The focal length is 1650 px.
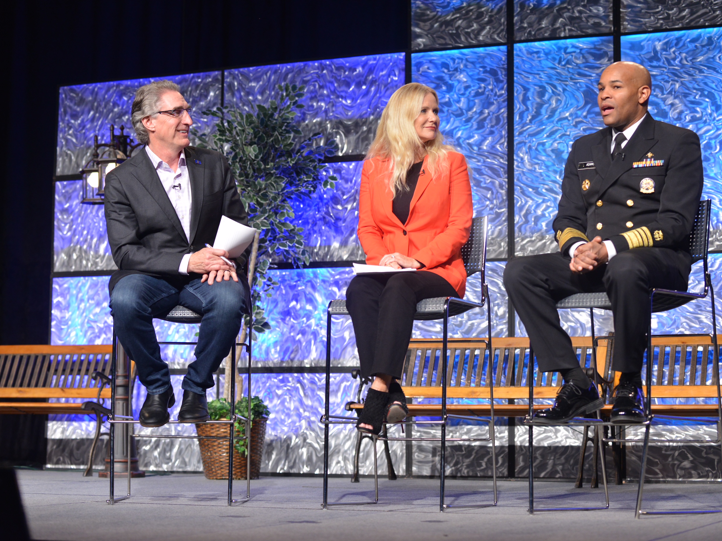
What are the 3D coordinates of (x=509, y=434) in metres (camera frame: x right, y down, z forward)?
(0.90, 0.99, 9.98)

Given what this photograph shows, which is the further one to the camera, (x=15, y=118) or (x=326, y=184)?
(x=15, y=118)

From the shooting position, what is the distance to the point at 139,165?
22.3ft

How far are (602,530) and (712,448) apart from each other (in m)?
5.05

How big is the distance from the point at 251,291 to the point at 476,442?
1.70 m

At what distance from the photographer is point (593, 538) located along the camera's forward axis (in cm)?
423

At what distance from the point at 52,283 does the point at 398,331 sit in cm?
650

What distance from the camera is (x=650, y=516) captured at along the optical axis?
5393 millimetres

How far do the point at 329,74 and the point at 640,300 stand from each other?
239 inches

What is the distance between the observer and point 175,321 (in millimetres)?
6567

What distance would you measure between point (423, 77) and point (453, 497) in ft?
14.3

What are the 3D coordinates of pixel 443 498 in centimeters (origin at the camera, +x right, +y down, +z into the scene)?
(29, 79, 572)

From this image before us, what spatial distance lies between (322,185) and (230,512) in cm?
530

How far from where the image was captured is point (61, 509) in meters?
5.84

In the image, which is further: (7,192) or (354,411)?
(7,192)

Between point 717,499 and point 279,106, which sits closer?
point 717,499

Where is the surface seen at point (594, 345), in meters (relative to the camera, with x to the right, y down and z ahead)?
(0.97, 0.31, 6.83)

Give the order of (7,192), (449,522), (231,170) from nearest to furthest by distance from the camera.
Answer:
(449,522) < (231,170) < (7,192)

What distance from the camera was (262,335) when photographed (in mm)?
10930

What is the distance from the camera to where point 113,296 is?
6255 mm

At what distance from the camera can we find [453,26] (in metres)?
10.7

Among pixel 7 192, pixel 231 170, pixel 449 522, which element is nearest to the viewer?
pixel 449 522

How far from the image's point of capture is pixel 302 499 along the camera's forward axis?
6.98 meters
